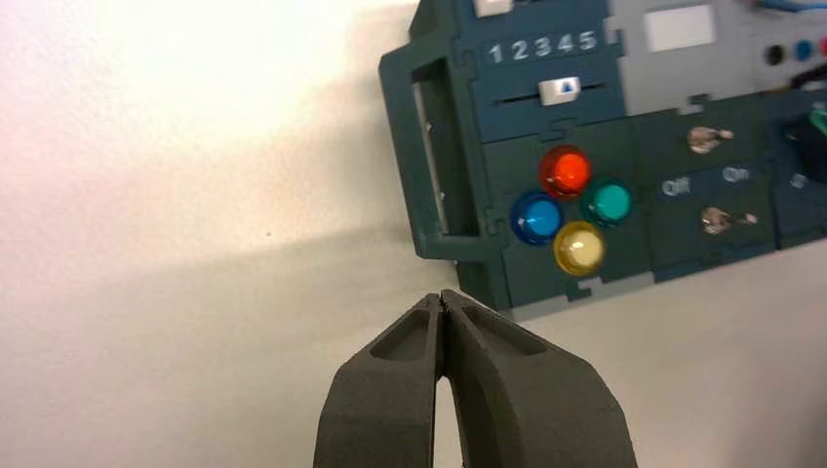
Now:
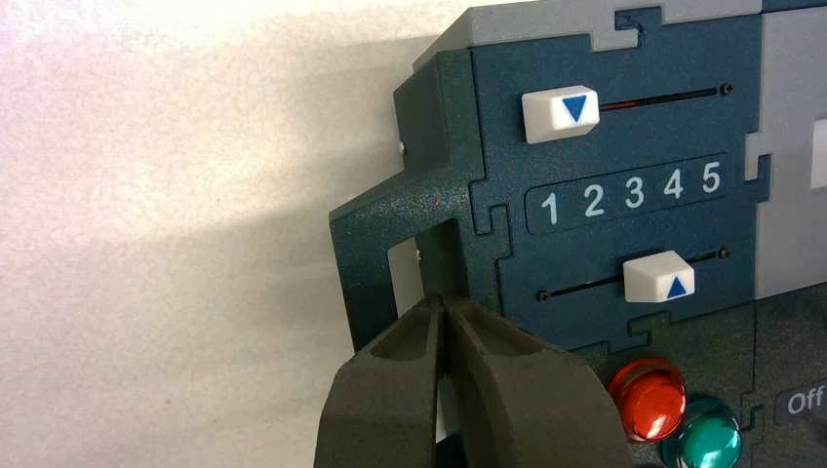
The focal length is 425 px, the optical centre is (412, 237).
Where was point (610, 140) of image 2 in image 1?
[513, 25]
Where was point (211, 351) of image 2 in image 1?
[304, 194]
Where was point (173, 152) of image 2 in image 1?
[290, 73]
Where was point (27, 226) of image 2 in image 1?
[212, 113]
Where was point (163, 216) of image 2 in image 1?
[282, 109]
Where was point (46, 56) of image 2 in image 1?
[231, 23]
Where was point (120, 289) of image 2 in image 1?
[256, 151]
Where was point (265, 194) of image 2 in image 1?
[339, 98]
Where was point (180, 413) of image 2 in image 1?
[284, 235]
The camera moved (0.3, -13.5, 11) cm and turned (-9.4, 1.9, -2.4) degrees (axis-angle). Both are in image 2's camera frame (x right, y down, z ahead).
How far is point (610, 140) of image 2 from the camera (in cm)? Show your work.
In image 1: (513, 25)
Lens distortion: small
Without the rotation = (513, 25) rotated by (9.4, -1.9, 2.4) degrees = (519, -64)
Disparity in y = -64 − 140 = -204 px
Pixels from centre = -64 − 237 = -301 px
Depth = (focal length × move down − pixels from centre × move ahead) / disparity = (425 × (-13.5) − (-301) × 11) / (-204) = (-5737.5 − (-3311)) / (-204) = -2426.5 / (-204) = 11.9 cm
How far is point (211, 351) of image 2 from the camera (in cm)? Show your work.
In image 1: (304, 194)
Lens distortion: small
Without the rotation = (304, 194) rotated by (9.4, -1.9, 2.4) degrees = (289, 116)
Disparity in y = 116 − 351 = -235 px
Pixels from centre = 116 − 237 = -121 px
Depth = (focal length × move down − pixels from centre × move ahead) / disparity = (425 × (-13.5) − (-121) × 11) / (-235) = (-5737.5 − (-1331)) / (-235) = -4406.5 / (-235) = 18.8 cm
